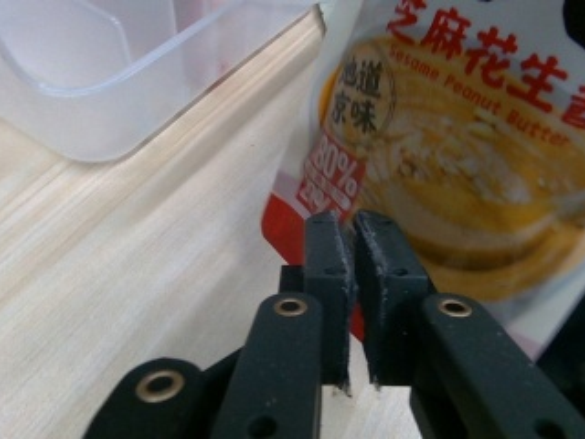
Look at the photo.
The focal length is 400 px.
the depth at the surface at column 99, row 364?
About 5.7 inches.
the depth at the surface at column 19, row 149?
About 7.4 inches.
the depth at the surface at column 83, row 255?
About 6.5 inches.
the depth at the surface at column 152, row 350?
About 5.9 inches.
